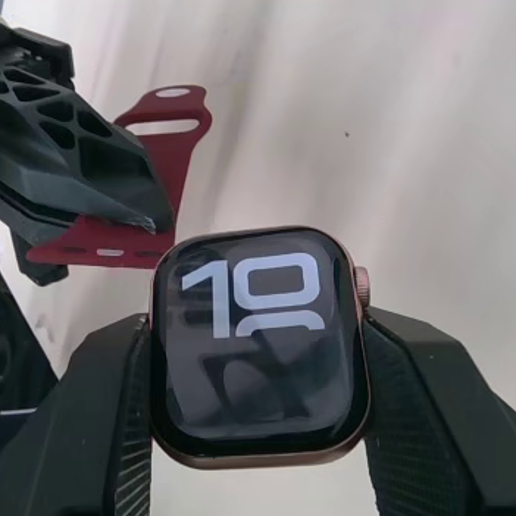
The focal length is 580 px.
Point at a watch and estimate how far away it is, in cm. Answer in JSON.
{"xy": [260, 344], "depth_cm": 8.8}
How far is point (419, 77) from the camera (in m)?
0.169
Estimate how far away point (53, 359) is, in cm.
40.5
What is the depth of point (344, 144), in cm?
19.1
